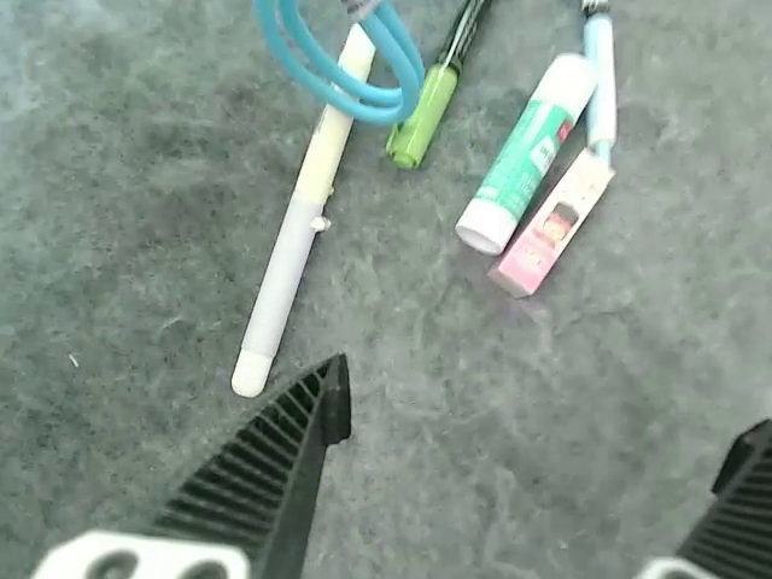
What would you say the width of the glue stick seen at column 486, row 226 is?
=> About 1.9 cm
Planning a pinch grasp on the pink eraser seen at column 537, row 247: how wide is it?
=> About 1.6 cm
What's the overall length of the glue stick seen at column 486, row 226?
=> About 8.5 cm
